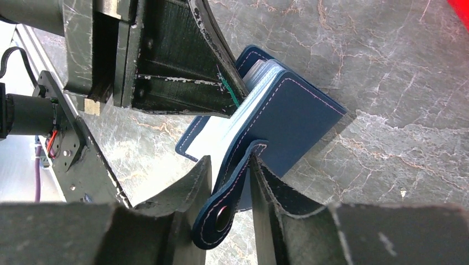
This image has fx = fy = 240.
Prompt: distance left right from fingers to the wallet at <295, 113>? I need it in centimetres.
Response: It comes to 3.9 cm to the right.

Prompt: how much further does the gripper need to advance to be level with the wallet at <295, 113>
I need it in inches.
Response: 0.8 in.

